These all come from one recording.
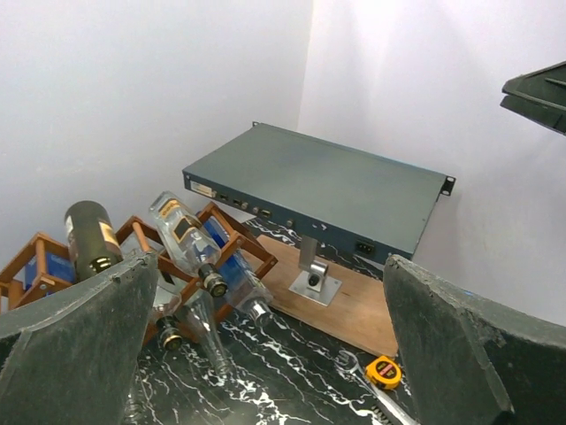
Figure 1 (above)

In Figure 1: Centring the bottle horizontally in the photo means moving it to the right.
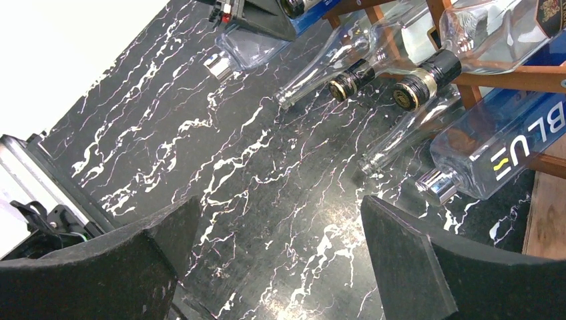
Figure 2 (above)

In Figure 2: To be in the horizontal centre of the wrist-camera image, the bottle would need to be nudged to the left.
